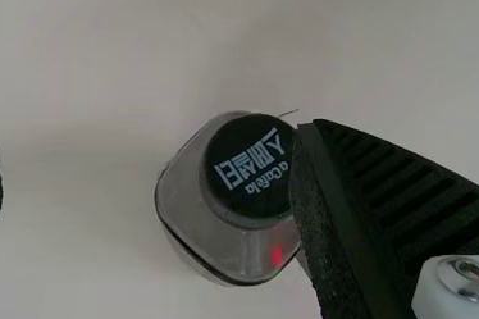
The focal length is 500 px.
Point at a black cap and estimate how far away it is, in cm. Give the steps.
Location: (246, 168)
Edges: (245, 228), (249, 116)
Size in pixels = sqrt((249 - 245)^2 + (228 - 116)^2) = 112 px
True size: about 3.9 cm
Distance = focal length * true size / size in pixels = 500 * 3.9 / 112 = 17.4 cm
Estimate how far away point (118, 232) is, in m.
0.33
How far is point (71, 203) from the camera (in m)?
0.33
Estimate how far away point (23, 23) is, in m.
0.38
